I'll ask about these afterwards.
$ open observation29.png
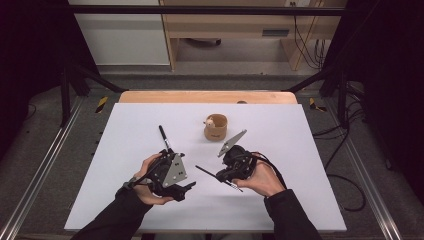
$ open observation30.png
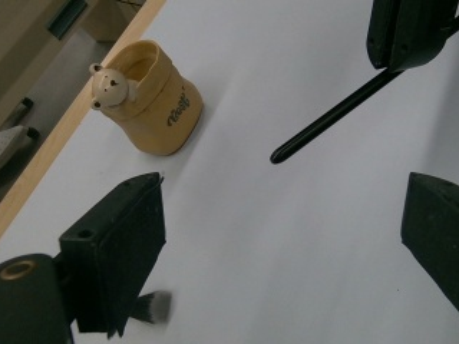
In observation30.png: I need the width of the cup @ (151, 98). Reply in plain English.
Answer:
roughly 0.070 metres
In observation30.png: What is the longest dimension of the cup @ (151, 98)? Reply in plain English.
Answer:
Roughly 0.102 metres.
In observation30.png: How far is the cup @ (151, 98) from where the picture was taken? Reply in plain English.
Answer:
Roughly 0.264 metres from the viewpoint.
